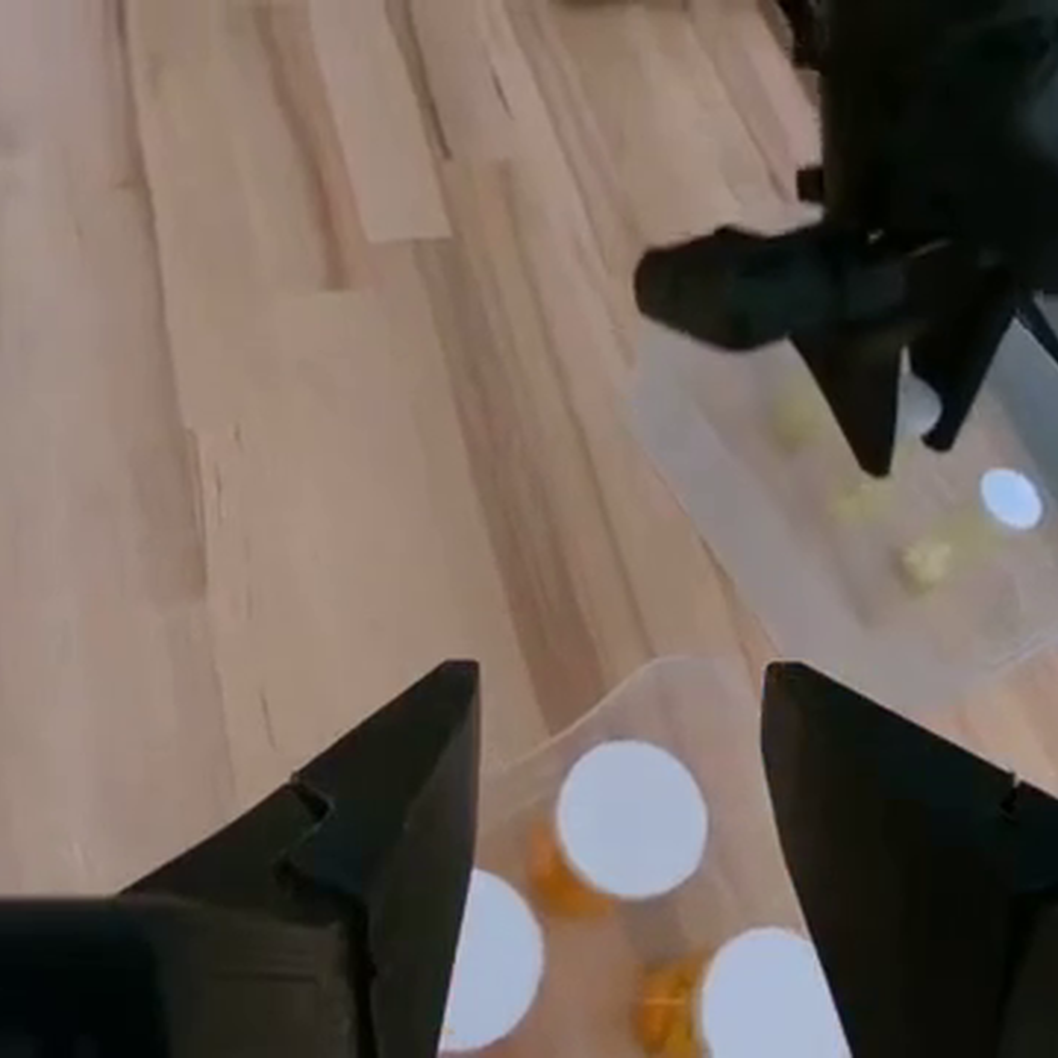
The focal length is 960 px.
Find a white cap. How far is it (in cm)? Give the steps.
Position in the image: (630, 806)
Edges: (631, 742), (631, 897)
Apparent size = 897 - 742 = 155 px
Real size: about 4.3 cm
Distance from the camera = focal length * real size / apparent size = 960 * 4.3 / 155 = 26.6 cm
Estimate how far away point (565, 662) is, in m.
0.370
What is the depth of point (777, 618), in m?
0.396
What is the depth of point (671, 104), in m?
0.537
